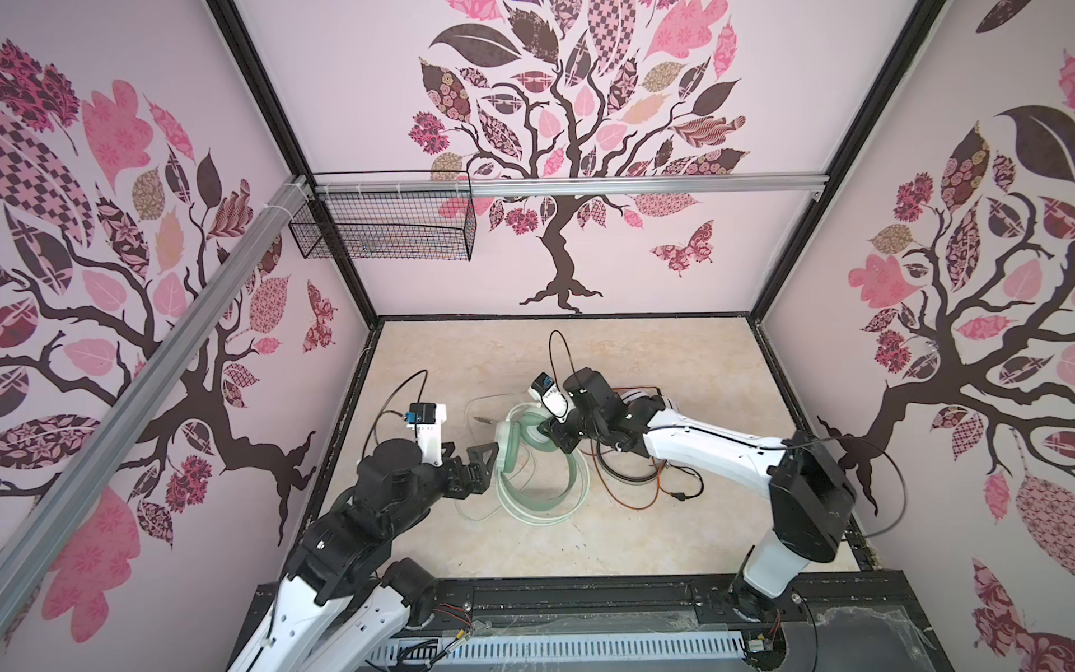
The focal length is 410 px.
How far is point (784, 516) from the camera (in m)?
0.467
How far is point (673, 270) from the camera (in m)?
1.179
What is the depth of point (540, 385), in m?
0.731
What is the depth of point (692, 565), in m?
0.809
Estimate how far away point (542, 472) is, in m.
0.920
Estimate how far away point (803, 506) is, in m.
0.443
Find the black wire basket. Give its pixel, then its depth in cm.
(385, 215), 95.8 cm
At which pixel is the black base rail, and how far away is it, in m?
(889, 632), 0.733 m
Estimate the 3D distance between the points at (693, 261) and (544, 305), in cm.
44.9
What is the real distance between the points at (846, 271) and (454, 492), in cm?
94.1
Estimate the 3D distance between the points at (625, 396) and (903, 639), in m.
0.650
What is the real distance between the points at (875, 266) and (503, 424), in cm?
82.2
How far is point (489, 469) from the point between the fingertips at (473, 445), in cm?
7.5
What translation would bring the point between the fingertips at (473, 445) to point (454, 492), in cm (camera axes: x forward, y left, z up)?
-9.5, 1.0, -4.7
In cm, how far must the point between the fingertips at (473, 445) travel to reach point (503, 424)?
11.8
